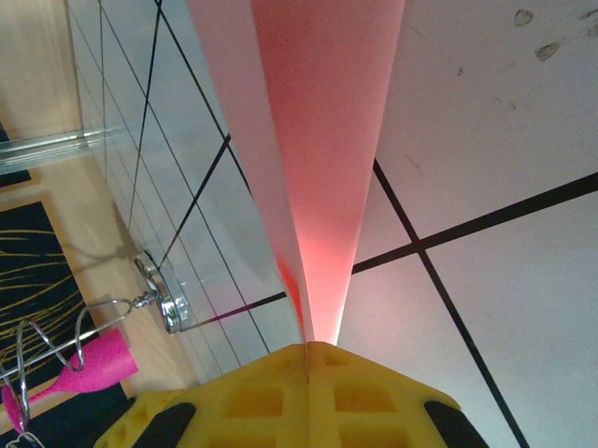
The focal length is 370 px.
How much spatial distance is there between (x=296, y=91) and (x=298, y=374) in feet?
0.344

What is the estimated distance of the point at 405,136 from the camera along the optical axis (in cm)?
12.2

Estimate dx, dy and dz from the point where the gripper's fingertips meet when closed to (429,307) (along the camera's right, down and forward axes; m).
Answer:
(0.048, -0.004, 0.048)

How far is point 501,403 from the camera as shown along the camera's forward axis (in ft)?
0.423

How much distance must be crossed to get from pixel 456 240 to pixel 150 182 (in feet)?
1.205

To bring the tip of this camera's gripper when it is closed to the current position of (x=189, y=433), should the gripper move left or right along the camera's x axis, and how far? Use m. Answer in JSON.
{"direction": "left", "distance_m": 0.019}

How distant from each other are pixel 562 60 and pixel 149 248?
0.572 meters

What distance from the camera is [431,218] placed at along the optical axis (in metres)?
0.125

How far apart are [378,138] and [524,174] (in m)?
0.050

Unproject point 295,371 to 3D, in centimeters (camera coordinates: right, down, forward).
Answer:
(-0.1, 2.9, 7.5)

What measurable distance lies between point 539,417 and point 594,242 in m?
0.066

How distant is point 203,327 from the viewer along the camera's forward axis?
18.14 inches

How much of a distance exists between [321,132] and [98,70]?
0.397 meters

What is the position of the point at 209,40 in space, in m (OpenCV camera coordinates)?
(-0.047, -0.098, 0.192)

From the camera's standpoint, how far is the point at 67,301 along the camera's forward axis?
0.657 metres

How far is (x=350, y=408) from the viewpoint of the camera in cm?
7.1

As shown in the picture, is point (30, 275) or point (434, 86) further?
point (30, 275)

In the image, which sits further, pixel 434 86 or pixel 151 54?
pixel 151 54

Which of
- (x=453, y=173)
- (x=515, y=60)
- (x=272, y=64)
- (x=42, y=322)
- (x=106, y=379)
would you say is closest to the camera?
(x=515, y=60)

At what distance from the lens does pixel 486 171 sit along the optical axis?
0.341 feet

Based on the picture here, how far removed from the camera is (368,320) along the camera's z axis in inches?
6.92

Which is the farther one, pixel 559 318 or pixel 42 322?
pixel 42 322

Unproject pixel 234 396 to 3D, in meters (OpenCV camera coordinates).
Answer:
(-0.012, 0.032, 0.069)

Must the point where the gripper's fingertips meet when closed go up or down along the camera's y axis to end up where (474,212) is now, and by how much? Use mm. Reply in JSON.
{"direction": "up", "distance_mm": 39}

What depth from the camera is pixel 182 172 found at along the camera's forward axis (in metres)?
0.313

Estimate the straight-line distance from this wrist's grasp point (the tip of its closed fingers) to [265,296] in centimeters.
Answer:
17.4

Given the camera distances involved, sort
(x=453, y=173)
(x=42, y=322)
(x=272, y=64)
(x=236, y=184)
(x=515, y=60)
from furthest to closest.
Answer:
(x=42, y=322) → (x=236, y=184) → (x=272, y=64) → (x=453, y=173) → (x=515, y=60)
